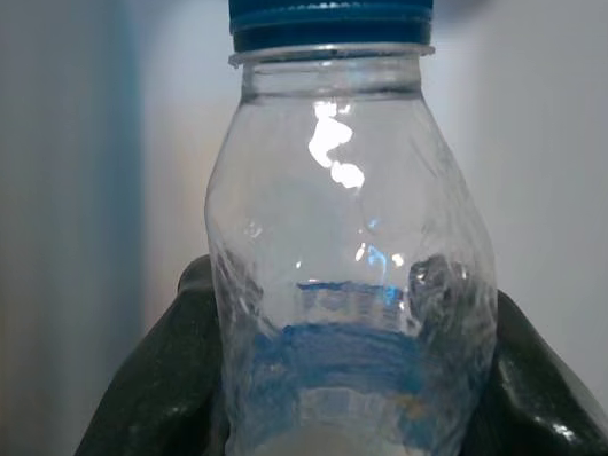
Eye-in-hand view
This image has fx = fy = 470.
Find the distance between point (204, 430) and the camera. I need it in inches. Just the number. 2.4
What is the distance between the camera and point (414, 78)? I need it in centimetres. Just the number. 6.9
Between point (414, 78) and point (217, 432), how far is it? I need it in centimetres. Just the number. 5.8
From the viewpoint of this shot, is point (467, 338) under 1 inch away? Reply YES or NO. NO
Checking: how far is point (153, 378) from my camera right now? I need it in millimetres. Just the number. 61
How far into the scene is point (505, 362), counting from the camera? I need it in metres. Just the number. 0.063
